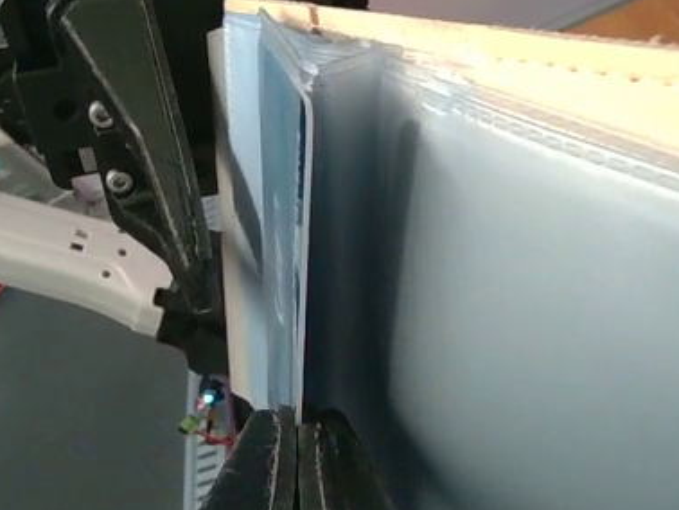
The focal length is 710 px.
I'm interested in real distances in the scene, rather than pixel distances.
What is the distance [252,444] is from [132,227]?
4.33 inches

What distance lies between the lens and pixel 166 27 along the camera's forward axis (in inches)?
6.88

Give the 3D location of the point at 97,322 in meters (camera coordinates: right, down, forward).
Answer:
(-0.247, 0.069, 0.715)

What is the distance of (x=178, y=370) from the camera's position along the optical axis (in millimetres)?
631

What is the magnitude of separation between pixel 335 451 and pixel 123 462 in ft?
1.892

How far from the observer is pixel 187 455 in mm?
578

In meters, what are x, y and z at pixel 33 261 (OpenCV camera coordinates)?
(-0.197, 0.004, 0.445)

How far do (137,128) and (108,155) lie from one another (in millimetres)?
46

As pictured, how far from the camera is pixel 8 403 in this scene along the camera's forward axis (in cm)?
71.3

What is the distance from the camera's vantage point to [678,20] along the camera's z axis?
23.47 inches

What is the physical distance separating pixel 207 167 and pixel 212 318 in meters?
0.273

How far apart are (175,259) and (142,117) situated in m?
0.032

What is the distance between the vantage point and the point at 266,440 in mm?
83

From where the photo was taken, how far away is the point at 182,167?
142mm

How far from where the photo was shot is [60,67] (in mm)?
192

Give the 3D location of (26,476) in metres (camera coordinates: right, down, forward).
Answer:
(-0.288, 0.204, 0.647)

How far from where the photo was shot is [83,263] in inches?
17.87
